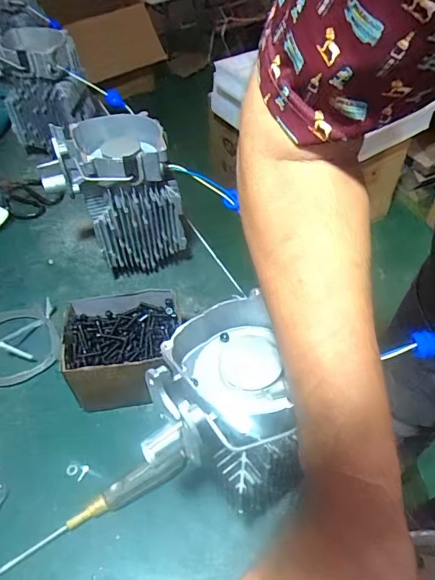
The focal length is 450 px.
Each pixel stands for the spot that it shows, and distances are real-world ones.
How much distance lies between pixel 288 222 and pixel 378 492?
159 millimetres

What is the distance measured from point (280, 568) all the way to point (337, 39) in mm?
255

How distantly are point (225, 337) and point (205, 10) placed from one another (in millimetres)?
2654

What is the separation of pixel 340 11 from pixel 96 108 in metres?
0.752

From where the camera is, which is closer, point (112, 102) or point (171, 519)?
point (171, 519)

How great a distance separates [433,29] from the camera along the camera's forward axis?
0.592ft

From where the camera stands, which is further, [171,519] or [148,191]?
[148,191]

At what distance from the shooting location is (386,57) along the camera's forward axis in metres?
0.197

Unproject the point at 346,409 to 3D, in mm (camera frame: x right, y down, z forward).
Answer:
(73, 68, 252)

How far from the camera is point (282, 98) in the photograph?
25.0 centimetres

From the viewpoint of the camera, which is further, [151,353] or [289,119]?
[151,353]

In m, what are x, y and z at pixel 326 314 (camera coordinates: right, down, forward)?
(0.064, 0.015, 0.261)

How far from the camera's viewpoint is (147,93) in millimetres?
2373

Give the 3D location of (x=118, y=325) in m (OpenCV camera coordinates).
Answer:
(-0.121, 0.043, 0.544)

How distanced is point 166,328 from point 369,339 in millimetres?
315

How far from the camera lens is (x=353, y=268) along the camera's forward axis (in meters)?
0.268

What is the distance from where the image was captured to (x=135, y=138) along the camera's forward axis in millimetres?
599

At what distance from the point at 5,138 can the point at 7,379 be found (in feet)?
1.695

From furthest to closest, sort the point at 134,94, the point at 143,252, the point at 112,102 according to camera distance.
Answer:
1. the point at 134,94
2. the point at 112,102
3. the point at 143,252

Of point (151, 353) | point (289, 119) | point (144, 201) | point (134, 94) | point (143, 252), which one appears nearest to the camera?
point (289, 119)

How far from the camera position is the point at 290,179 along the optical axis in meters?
0.266

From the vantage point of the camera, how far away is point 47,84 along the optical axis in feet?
2.433

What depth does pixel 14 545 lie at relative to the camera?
17.79 inches
